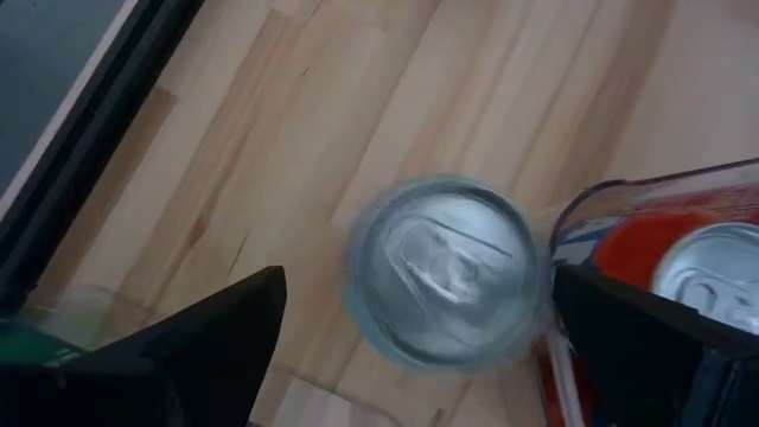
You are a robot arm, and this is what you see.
> To line the hand up with the silver-grey can near [707, 272], how far left or right, and how far up or down?
86 millimeters right / 1 millimeter up
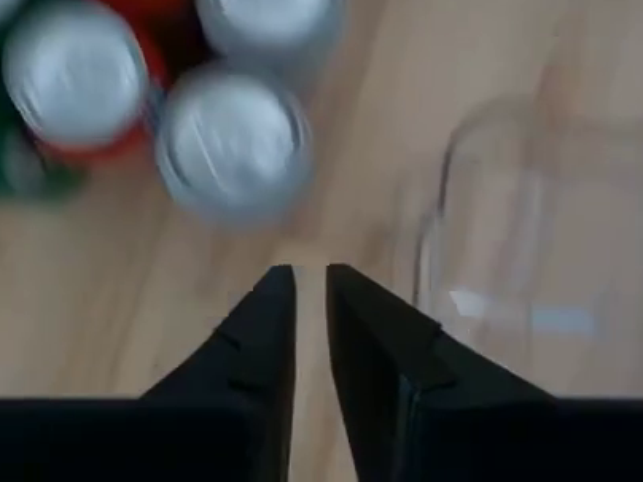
> To line the hand up with the silver can near [233, 132], how far left or right, and how far up or down?
19 millimeters left / 12 millimeters up
